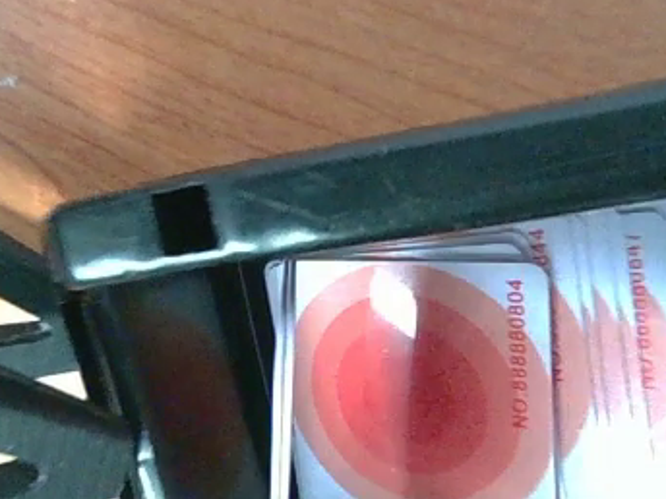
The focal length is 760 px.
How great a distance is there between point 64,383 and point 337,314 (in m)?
0.07

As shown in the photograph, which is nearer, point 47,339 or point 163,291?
point 163,291

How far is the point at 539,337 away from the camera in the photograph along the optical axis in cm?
13.0

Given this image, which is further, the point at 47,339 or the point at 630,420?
the point at 47,339

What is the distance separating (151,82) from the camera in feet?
0.53

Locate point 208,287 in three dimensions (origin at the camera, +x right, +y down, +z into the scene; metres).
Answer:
(-0.023, 0.007, 0.138)

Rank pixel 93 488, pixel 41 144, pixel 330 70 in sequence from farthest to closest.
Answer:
pixel 41 144, pixel 330 70, pixel 93 488

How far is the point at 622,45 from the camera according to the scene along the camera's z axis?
0.449ft

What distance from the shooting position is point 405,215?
0.07 m

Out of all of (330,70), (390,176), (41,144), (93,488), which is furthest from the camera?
(41,144)

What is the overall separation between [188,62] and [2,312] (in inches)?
3.12

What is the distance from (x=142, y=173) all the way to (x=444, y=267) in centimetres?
7.2

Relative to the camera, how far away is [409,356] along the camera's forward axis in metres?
0.14

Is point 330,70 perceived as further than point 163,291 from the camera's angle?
Yes

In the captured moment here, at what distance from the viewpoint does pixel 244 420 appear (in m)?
0.14

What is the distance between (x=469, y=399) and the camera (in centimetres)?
13.7

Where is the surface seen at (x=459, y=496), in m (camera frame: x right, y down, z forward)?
(0.024, 0.047, 0.142)

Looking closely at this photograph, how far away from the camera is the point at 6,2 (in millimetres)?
168

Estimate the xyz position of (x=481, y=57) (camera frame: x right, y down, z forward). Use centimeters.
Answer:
(2.7, -3.5, 14.3)

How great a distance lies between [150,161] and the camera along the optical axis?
0.17 m

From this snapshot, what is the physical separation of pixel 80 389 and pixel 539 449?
4.08 inches

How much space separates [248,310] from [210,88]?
0.156ft
